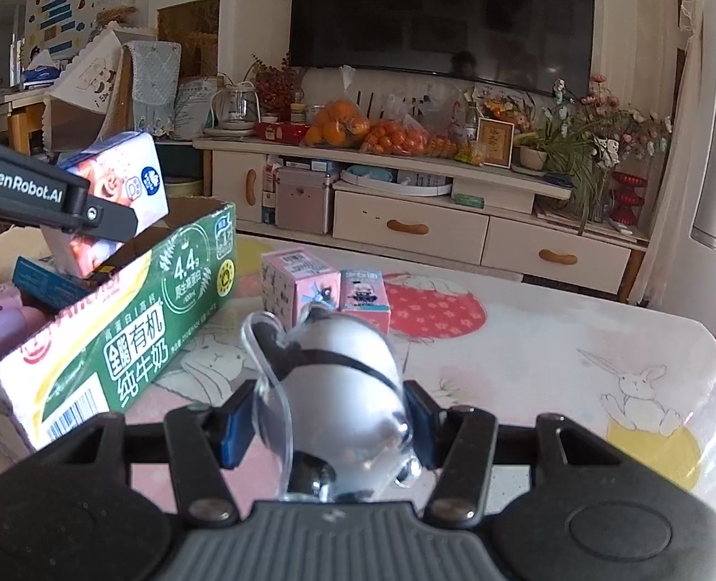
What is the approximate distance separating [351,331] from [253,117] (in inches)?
58.24

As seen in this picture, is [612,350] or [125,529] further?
[612,350]

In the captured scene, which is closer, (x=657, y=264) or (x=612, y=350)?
(x=612, y=350)

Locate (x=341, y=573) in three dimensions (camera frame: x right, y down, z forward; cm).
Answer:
(-0.2, 3.7, 4.5)

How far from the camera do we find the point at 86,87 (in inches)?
44.34

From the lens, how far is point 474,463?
0.223 feet

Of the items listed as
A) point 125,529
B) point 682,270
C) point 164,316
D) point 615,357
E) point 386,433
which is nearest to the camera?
point 125,529

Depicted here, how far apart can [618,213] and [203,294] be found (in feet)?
4.738

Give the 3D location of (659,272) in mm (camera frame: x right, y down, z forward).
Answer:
(1004, -60, 1087)

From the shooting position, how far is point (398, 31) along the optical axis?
4.102 feet

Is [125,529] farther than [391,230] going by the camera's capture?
No

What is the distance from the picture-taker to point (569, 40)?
1.100m

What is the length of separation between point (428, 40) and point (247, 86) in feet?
2.273

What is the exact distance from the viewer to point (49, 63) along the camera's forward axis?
3.559 ft

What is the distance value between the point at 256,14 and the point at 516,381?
66.49 inches

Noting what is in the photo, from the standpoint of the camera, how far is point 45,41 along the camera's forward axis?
1.612m

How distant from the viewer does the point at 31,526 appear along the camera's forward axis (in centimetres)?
4.0

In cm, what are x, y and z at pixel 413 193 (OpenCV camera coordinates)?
(17.8, -31.2, 128.2)

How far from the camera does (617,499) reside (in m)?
0.051

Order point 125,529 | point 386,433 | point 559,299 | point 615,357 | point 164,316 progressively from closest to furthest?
point 125,529
point 386,433
point 164,316
point 615,357
point 559,299

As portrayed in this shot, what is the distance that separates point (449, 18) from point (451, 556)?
154.4cm

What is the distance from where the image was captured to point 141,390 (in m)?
0.264

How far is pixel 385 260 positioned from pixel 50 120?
1.514m
